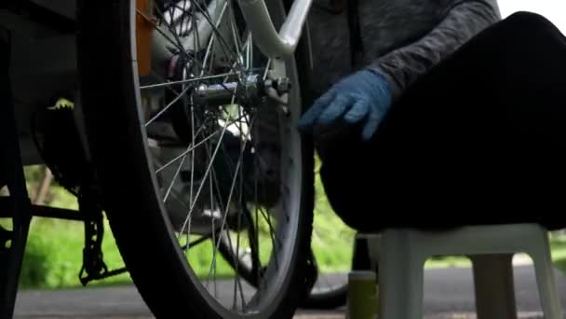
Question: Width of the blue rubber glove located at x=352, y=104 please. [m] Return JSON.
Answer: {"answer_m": 0.09}

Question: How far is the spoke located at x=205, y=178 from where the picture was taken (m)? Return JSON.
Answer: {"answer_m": 2.03}

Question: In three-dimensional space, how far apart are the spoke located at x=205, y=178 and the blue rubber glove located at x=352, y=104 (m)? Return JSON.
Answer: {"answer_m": 0.31}

